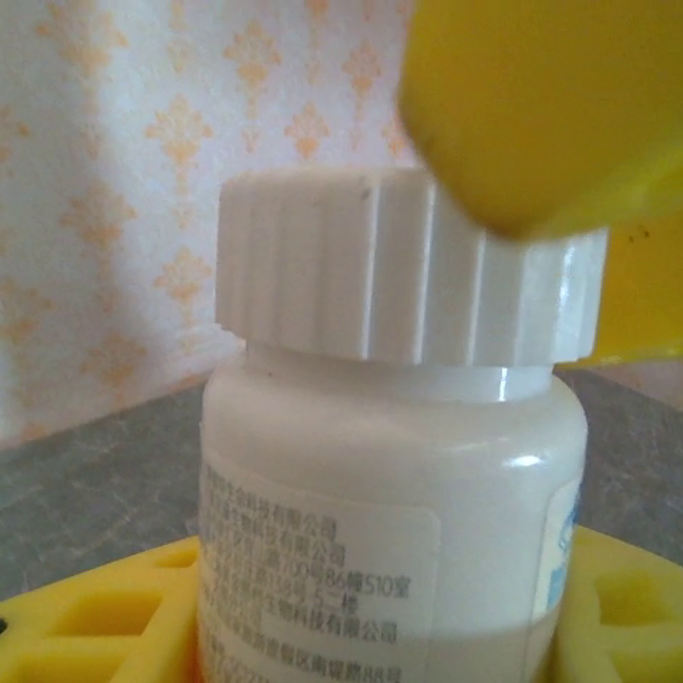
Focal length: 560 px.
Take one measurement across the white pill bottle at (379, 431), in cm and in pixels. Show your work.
True size ≈ 4.2 cm
Edges: (203, 416), (586, 449)
Apparent size = √((586 - 203)² + (449 - 416)²) = 384 px
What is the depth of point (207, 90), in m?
0.46
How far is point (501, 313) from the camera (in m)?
0.05
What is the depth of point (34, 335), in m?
0.42
